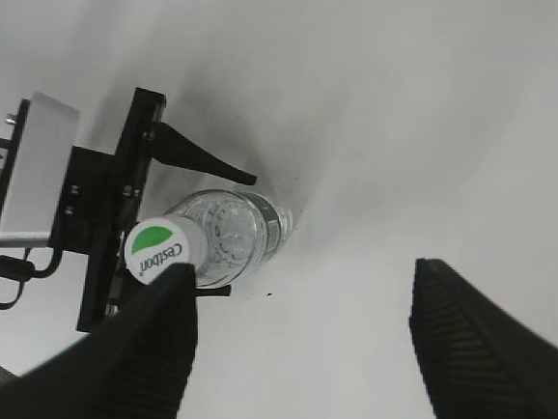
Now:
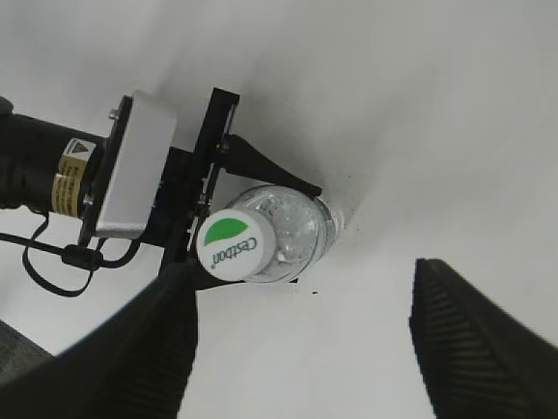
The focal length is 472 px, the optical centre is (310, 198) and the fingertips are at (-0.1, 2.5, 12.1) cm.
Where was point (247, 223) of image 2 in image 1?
[172, 230]
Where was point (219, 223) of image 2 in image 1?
[146, 231]
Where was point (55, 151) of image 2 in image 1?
out of view
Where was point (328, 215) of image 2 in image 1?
[273, 216]
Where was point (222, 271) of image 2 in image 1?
[150, 278]
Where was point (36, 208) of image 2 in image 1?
out of view
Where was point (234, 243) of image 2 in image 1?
[160, 250]
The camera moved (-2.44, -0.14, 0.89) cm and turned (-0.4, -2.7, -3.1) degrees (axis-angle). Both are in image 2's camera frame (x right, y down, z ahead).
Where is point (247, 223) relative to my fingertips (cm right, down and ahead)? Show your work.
In image 1: (172, 230)
Lens distortion: small
Without the rotation = (172, 230) rotated by (0.4, 2.7, 3.1) degrees = (194, 219)
Disparity in x = 194 − 247 = -53 px
Pixels from centre = 194 − 310 = -116 px
Depth = (focal length × move right − pixels from centre × move ahead) / disparity = (472 × (-2.44) − (-116) × 0.89) / (-53) = (-1151.68 − (-103.24)) / (-53) = -1048.44 / (-53) = 19.8 cm
Right of the camera = (x − centre x) × depth / focal length = (247 − 310) × 19.8 / 472 = -2.6 cm
Down from the camera = (y − centre y) × depth / focal length = (223 − 198) × 19.8 / 472 = 1.0 cm
Offset = (right, down, depth) − fingertips = (-2.6, 1.0, 19.8) − (-0.1, 2.5, 12.1) = (-2.5, -1.5, 7.7) cm
Would closing now pinch that exact spot? no
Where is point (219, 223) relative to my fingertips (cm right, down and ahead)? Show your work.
In image 1: (146, 231)
Lens distortion: small
Without the rotation = (146, 231) rotated by (0.4, 2.7, 3.1) degrees = (169, 219)
Disparity in x = 169 − 219 = -50 px
Pixels from centre = 169 − 310 = -141 px
Depth = (focal length × move right − pixels from centre × move ahead) / disparity = (472 × (-2.44) − (-141) × 0.89) / (-50) = (-1151.68 − (-125.49)) / (-50) = -1026.19 / (-50) = 20.5 cm
Right of the camera = (x − centre x) × depth / focal length = (219 − 310) × 20.5 / 472 = -4.0 cm
Down from the camera = (y − centre y) × depth / focal length = (223 − 198) × 20.5 / 472 = 1.1 cm
Offset = (right, down, depth) − fingertips = (-4.0, 1.1, 20.5) − (-0.1, 2.5, 12.1) = (-3.9, -1.4, 8.4) cm
Would closing now pinch that exact spot? no
